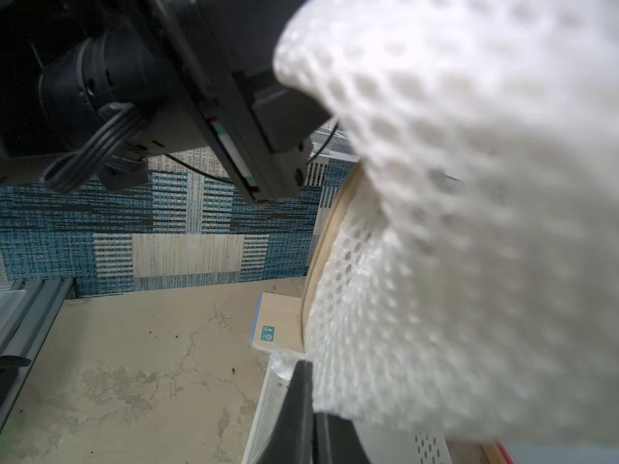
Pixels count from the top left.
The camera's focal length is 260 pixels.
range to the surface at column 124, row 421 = 15 inches.
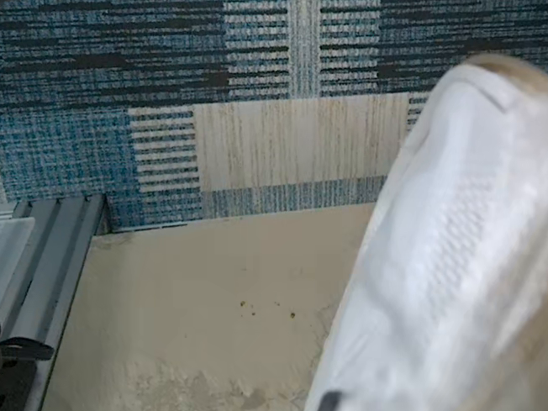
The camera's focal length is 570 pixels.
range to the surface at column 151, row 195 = 28 inches.
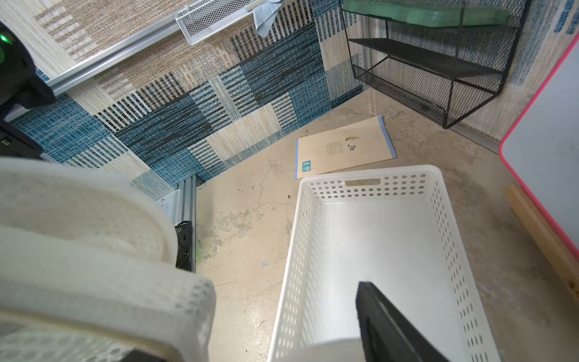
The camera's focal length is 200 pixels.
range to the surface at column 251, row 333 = 15 inches.
